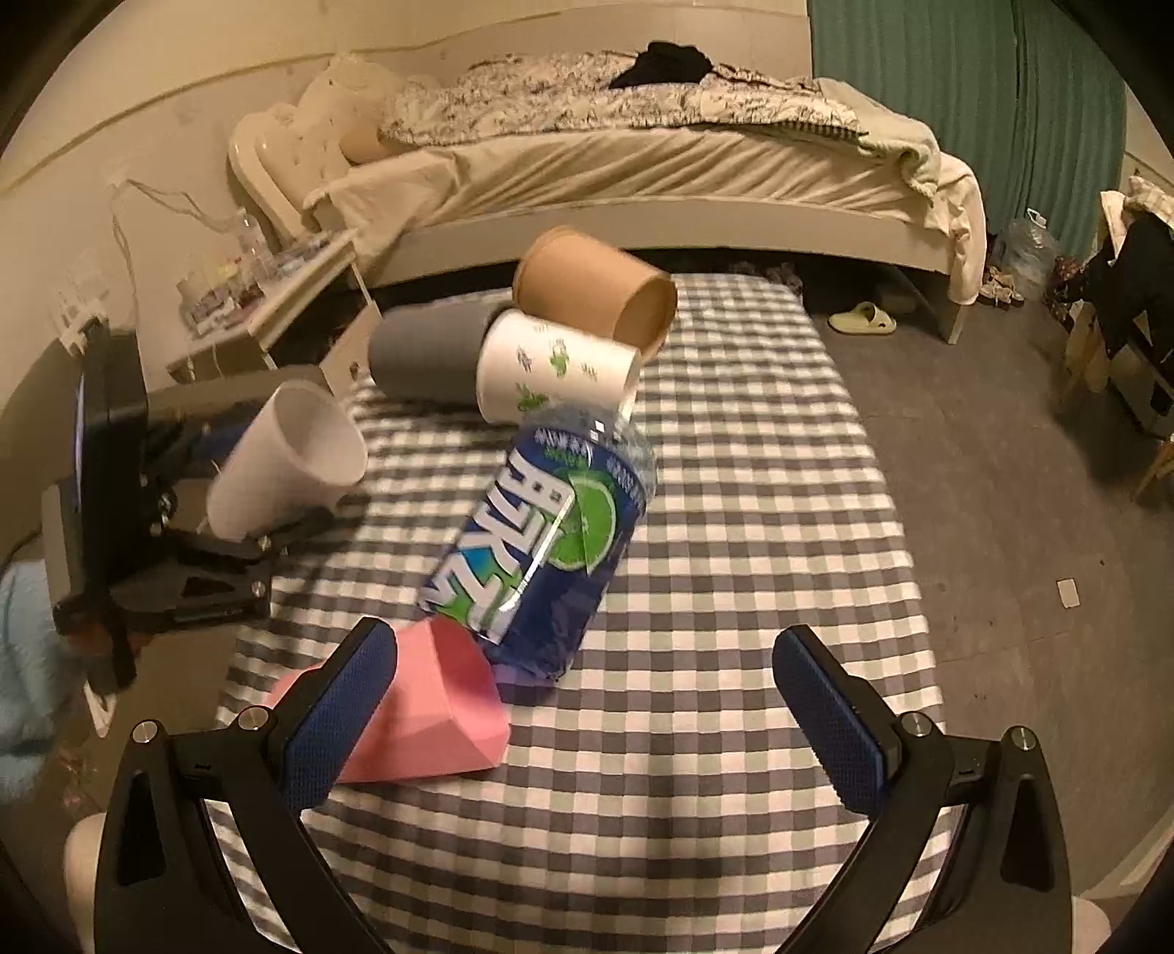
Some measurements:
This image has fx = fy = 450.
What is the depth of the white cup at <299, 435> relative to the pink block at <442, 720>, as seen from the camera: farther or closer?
Farther.
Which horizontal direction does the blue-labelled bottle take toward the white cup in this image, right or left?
Left.
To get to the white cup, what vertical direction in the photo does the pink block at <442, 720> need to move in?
Up.
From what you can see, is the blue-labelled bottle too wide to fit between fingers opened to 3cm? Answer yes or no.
Yes.
